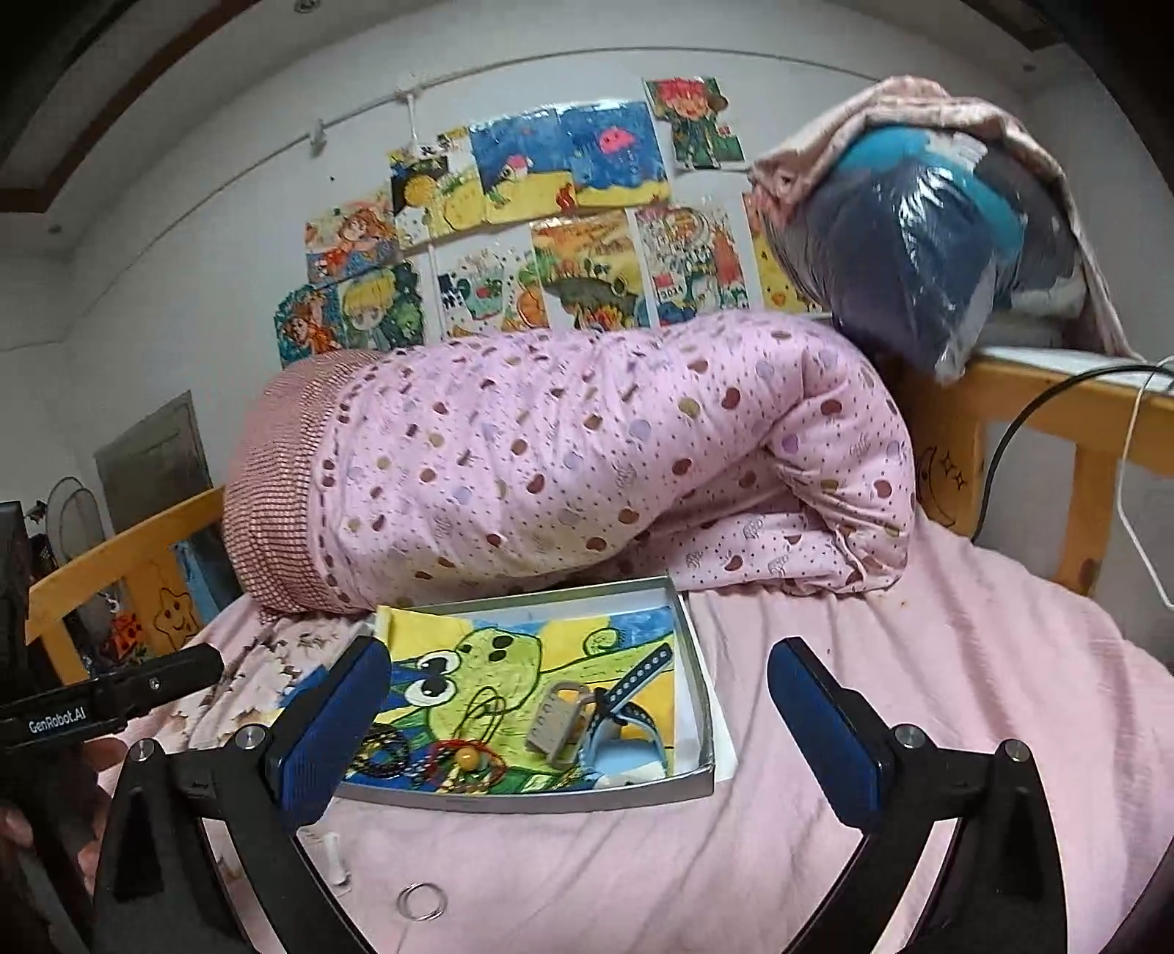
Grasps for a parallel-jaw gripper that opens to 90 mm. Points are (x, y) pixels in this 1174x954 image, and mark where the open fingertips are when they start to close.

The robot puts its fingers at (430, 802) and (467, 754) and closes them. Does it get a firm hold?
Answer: No

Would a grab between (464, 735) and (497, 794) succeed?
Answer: No

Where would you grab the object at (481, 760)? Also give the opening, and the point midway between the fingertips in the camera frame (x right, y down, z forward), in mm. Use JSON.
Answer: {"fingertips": [[451, 781], [485, 738]], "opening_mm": 48, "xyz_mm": [-84, 189, 299]}

